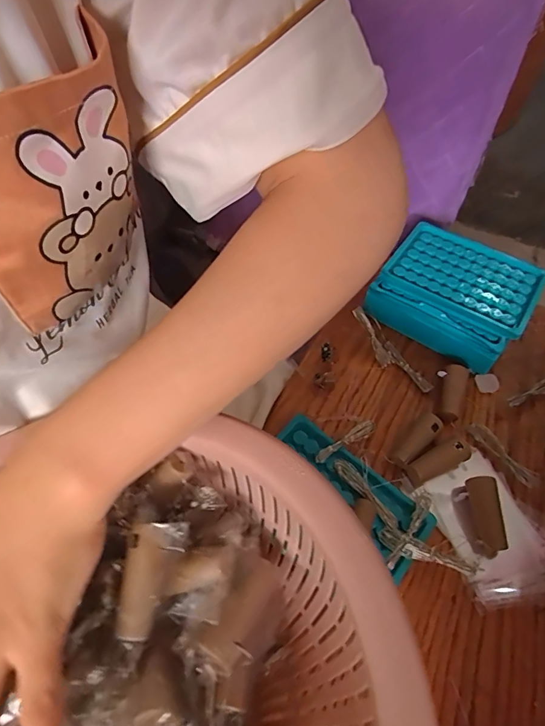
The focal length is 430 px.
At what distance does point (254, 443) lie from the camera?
0.725 ft

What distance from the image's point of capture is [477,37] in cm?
34.6

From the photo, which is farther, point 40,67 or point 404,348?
point 404,348

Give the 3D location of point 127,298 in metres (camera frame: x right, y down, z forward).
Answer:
(-0.097, -0.043, 0.289)

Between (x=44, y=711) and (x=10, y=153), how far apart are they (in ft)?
0.707

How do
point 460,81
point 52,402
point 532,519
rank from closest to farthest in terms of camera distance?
1. point 52,402
2. point 532,519
3. point 460,81

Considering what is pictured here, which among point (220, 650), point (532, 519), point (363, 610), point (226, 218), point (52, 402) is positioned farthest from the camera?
point (226, 218)

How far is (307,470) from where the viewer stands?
205 millimetres

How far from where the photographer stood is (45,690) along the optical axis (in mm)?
172

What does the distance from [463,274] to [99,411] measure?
13.84 inches

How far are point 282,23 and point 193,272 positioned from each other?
39.1cm

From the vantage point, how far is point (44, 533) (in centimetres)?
18.3

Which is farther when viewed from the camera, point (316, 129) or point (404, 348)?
point (404, 348)

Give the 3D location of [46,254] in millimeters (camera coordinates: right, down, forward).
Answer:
(-102, -49, 196)

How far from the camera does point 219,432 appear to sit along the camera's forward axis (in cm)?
23.0

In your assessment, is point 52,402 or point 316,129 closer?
point 316,129

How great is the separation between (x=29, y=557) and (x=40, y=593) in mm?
15

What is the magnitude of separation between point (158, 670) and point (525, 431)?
0.331m

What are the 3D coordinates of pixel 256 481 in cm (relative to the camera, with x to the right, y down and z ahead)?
(-0.8, 6.3, 22.7)

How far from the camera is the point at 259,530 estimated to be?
0.250 metres

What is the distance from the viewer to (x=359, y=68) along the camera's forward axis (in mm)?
190

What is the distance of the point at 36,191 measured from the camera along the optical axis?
0.174m

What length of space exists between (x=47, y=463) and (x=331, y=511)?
128 mm
